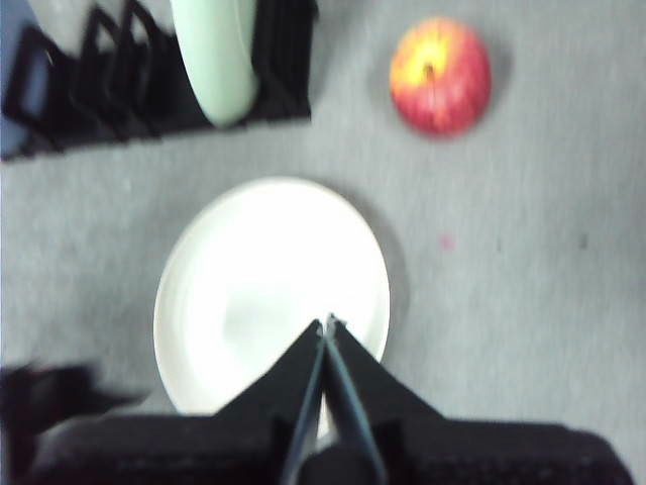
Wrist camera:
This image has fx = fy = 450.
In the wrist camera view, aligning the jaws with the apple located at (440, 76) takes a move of 0.073 metres to the right and 0.064 metres up.
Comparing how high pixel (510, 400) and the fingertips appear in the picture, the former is lower.
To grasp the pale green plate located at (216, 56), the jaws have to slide left.
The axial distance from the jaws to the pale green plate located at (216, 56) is 0.216 metres.
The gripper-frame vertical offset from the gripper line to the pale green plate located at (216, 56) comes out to 0.077 metres up.
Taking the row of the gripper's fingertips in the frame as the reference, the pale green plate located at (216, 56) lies above it.
